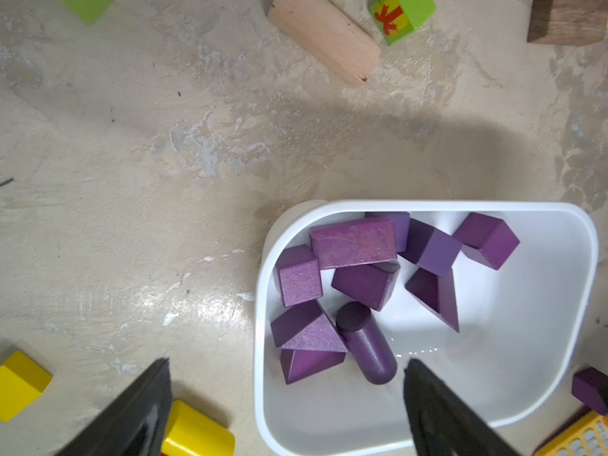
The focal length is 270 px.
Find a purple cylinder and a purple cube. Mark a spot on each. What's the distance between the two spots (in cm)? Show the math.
Purple cylinder: at (357, 326), depth ≈ 20.5 cm
Purple cube: at (490, 241), depth ≈ 21.1 cm
Difference in the image plane ≈ 12.1 cm
Depth difference = 21.1 - 20.5 = 0.6 cm
Total distance = sqrt(difference in the image plane^2 + depth difference^2) = sqrt(12.1^2 + 0.6^2) = 12.1 cm
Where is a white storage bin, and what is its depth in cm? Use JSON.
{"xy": [330, 417], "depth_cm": 20.9}
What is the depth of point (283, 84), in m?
0.186
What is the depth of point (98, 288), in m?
0.189
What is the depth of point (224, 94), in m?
0.180
